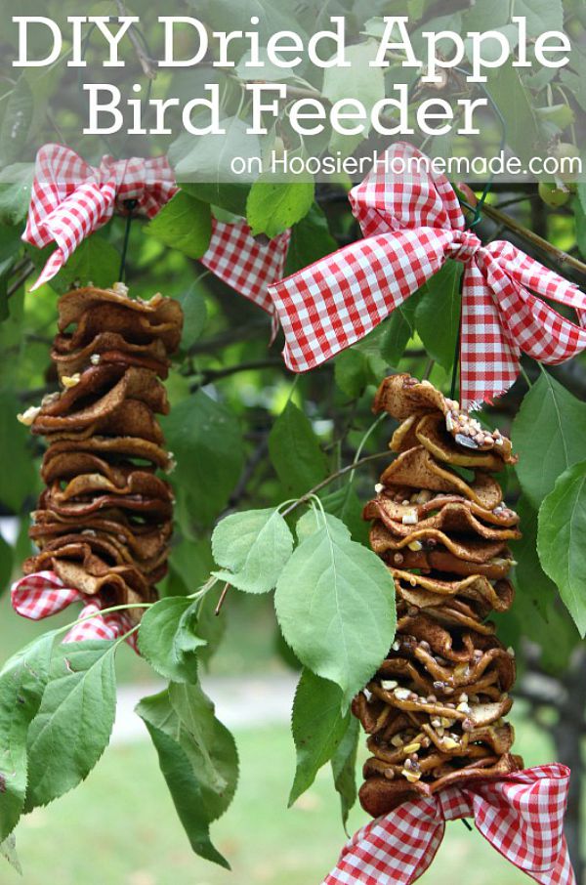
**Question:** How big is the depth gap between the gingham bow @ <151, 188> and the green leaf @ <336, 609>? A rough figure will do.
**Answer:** 19 cm

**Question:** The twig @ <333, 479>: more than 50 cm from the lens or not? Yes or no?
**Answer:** yes

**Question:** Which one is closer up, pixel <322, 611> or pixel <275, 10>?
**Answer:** pixel <322, 611>

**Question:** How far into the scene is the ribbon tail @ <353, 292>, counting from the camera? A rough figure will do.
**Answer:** 78 cm

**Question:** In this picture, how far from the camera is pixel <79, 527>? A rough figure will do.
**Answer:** 87 cm

